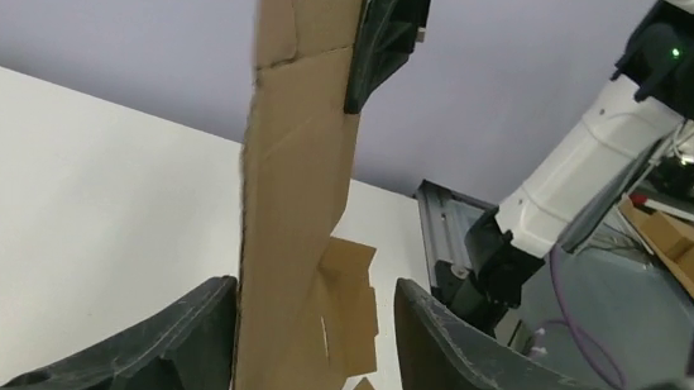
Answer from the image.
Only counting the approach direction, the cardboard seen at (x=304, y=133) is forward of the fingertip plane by 3.1 in.
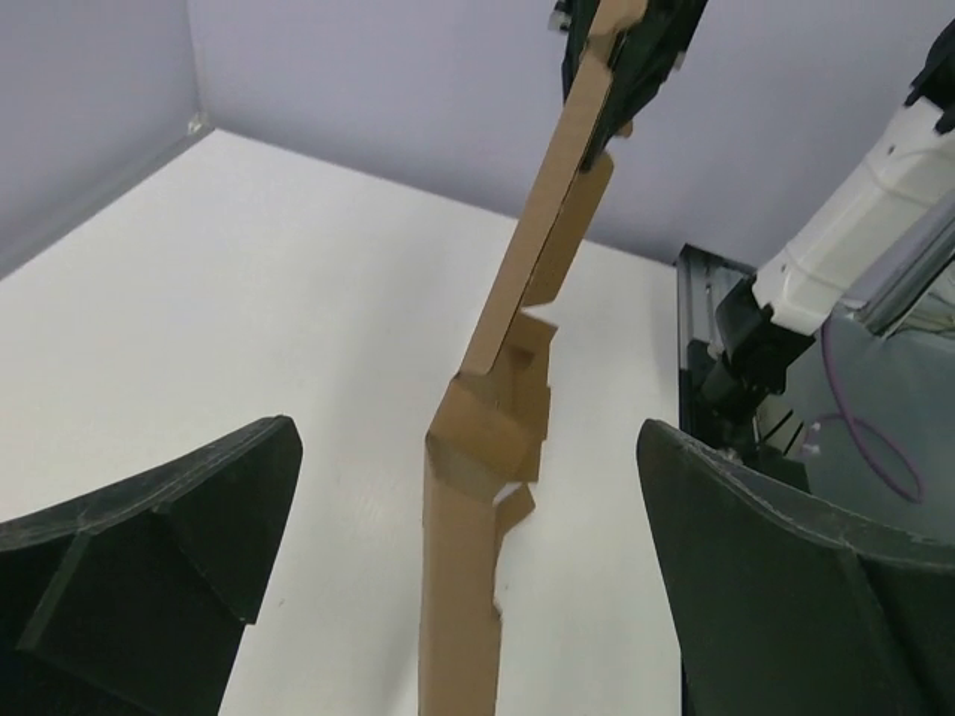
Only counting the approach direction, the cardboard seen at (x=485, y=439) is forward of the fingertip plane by 1.6 in.
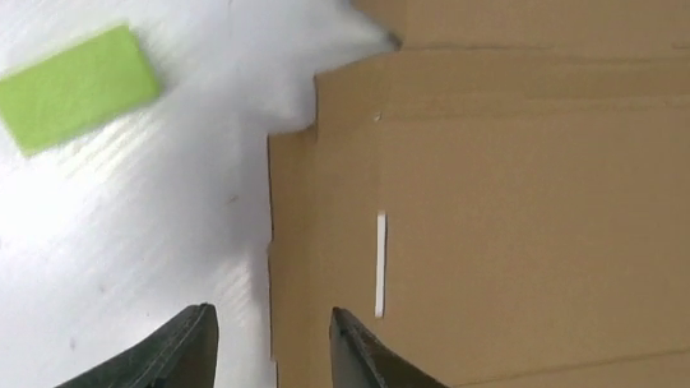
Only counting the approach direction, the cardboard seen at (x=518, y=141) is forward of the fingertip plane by 3.9 in.
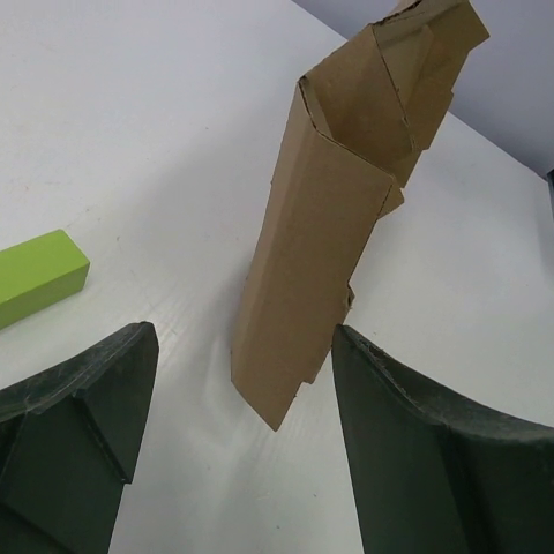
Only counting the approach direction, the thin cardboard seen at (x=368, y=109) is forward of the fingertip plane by 2.2 in.
